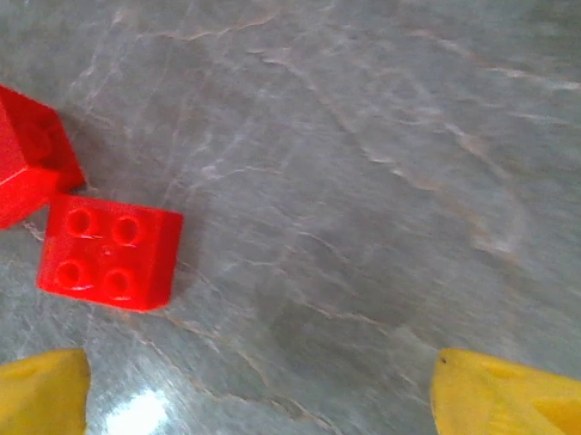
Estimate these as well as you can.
If the image were rotated a full 360 degrees, which side would the studs-up brick near (111, 253) be on, right or left?
left
If the studs-up brick near (111, 253) were knocked straight sideways toward the farther of the photo's left and right edges, which edge would it head for, left or right?
right
